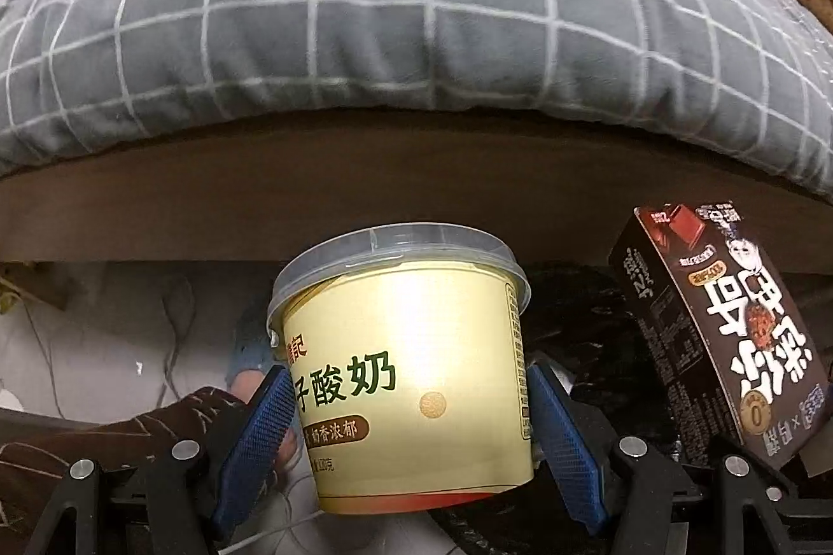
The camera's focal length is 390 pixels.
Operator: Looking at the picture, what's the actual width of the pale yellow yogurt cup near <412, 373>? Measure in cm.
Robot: About 6.3 cm across.
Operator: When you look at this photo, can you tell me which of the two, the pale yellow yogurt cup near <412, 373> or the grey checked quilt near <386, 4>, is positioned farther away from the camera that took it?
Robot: Farther: the grey checked quilt
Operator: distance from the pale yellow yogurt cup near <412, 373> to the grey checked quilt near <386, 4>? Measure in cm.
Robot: Roughly 13.2 cm in a straight line.
